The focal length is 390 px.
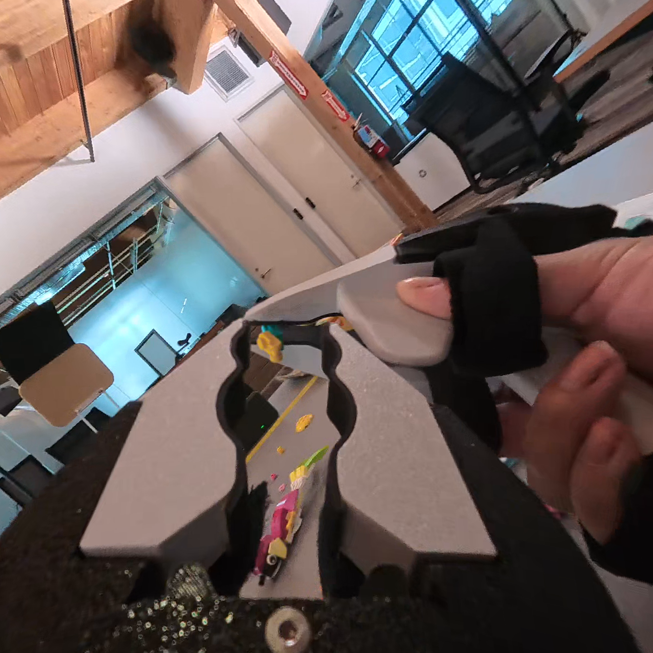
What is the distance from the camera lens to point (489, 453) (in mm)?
83

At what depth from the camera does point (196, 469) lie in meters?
0.071

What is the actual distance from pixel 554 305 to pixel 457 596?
92 mm

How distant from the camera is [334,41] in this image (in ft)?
17.414

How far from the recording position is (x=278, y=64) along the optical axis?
3.563 metres

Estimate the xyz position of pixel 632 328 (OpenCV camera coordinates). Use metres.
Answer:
(0.078, 0.002, 0.110)

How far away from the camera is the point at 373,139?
362.8 centimetres

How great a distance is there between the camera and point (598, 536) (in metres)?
0.100

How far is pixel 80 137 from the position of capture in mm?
3746

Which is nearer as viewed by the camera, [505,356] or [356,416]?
[356,416]

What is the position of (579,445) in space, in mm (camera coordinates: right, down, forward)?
(64, 32, 104)

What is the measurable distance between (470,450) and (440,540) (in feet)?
0.080

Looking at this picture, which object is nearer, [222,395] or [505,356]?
[222,395]

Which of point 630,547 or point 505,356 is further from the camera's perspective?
point 505,356

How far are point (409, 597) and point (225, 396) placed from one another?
0.190 feet

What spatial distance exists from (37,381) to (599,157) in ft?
5.819

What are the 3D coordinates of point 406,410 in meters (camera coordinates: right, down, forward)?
(0.018, 0.021, 0.093)

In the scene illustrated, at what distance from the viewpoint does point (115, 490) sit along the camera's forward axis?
0.214 feet

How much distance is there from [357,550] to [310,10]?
5.714 metres

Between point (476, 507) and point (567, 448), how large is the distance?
0.162 ft

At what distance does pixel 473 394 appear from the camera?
0.143m
